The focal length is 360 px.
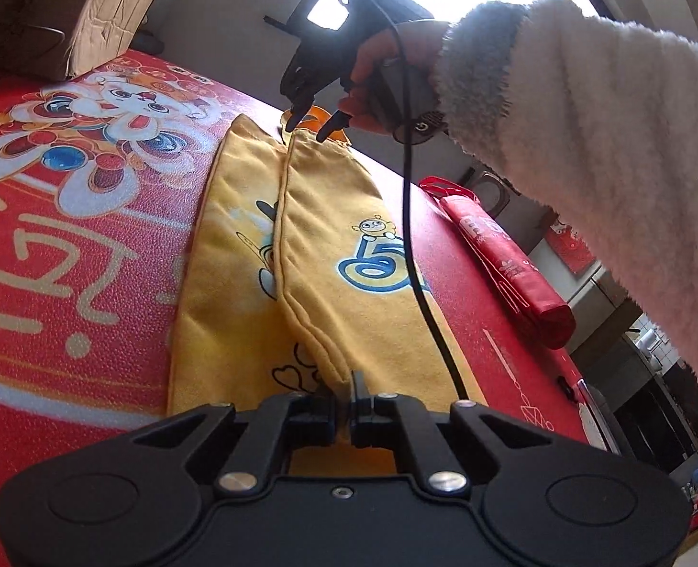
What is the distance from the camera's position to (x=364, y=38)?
0.236 metres

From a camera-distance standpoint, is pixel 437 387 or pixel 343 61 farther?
pixel 343 61

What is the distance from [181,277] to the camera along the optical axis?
17.6 cm

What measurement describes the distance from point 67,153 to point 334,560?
11.07 inches

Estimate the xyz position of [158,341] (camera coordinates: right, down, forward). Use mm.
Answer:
(-83, 25, 138)

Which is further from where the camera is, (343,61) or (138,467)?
(343,61)

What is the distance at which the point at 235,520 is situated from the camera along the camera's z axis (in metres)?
0.047

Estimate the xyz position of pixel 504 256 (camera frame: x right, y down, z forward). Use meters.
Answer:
(0.249, -0.044, 0.533)

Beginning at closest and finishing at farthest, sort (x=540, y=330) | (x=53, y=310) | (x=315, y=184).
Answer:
1. (x=53, y=310)
2. (x=315, y=184)
3. (x=540, y=330)

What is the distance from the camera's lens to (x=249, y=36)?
3.638ft

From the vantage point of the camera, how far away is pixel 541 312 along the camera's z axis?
424 millimetres

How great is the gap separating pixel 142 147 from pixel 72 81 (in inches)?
7.32

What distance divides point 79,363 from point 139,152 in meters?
0.206

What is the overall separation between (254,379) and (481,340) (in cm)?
26.9

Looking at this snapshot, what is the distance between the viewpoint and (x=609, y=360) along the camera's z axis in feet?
8.096

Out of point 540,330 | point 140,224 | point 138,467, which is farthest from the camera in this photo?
point 540,330

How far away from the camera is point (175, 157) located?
0.270 meters

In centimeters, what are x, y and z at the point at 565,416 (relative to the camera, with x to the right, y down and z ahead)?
(25.4, 15.3, 34.2)

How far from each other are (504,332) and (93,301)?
0.422 metres

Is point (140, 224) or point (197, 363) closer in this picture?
point (197, 363)

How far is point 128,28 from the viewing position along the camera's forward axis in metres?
0.378

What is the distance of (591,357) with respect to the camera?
1.916m

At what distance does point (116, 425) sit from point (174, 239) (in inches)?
4.92
